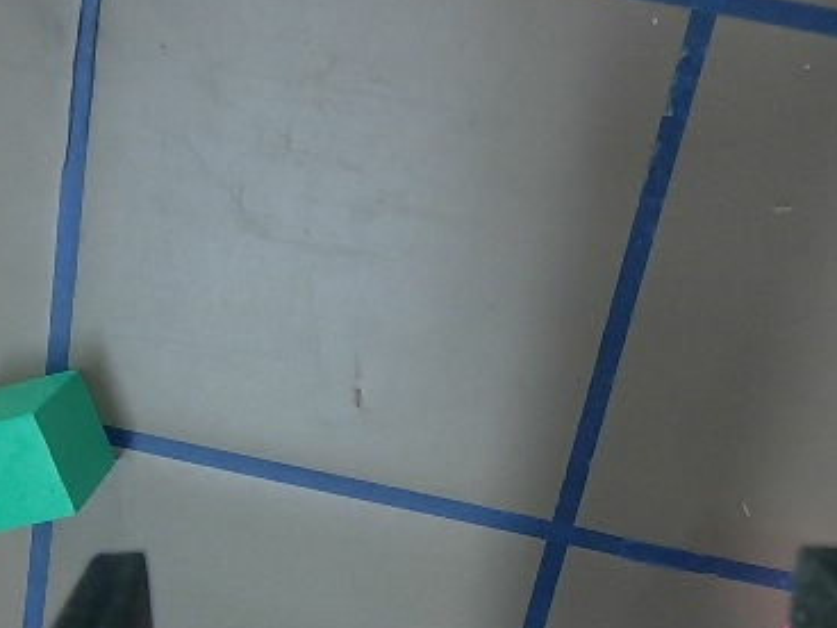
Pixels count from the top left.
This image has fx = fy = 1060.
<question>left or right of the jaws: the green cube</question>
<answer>Left, no doubt.</answer>
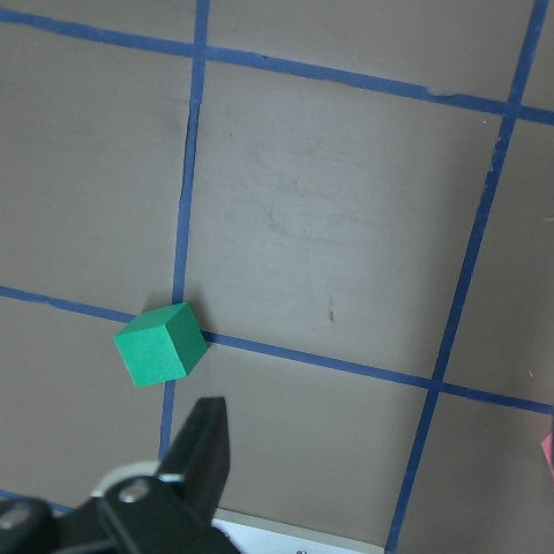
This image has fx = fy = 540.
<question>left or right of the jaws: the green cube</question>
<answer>Left, no doubt.</answer>
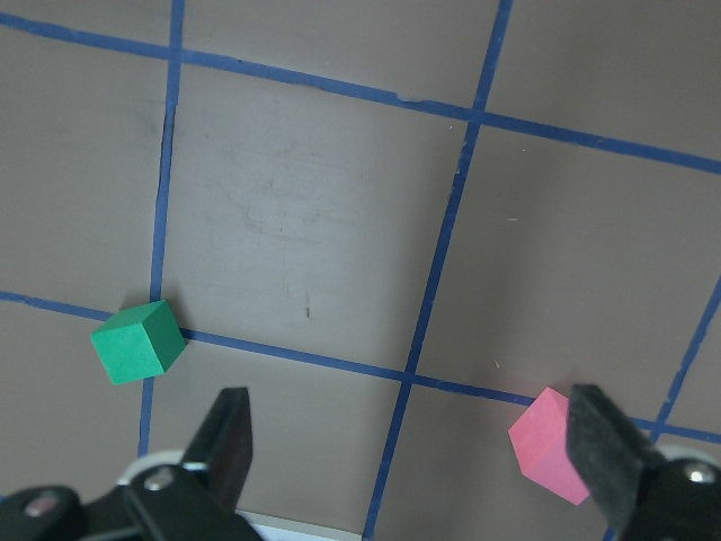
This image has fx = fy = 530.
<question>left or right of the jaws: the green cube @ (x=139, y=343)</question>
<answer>Left, no doubt.</answer>
